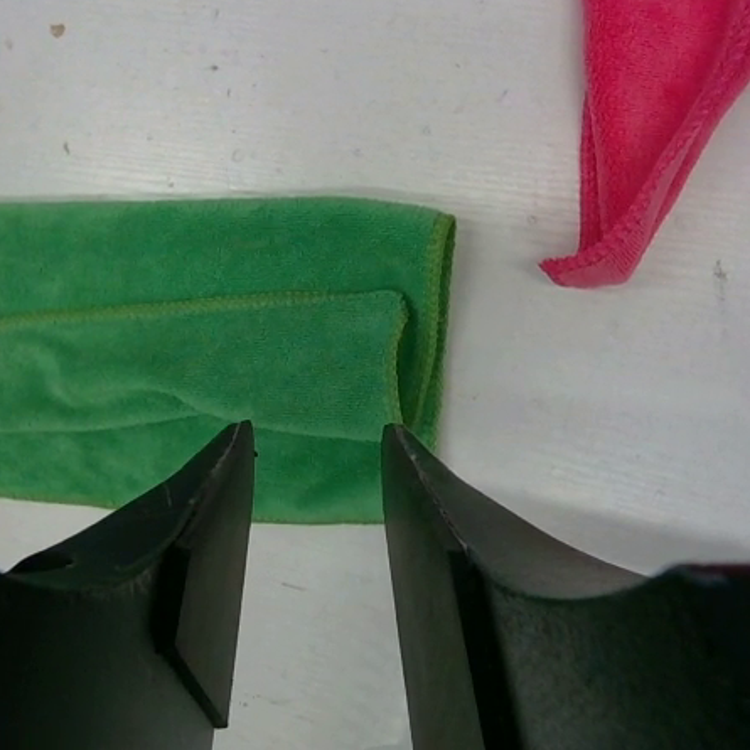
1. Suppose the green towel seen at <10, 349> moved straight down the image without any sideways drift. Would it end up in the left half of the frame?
yes
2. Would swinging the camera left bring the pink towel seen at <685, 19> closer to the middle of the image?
no
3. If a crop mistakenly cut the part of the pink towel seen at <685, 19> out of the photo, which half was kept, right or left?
left
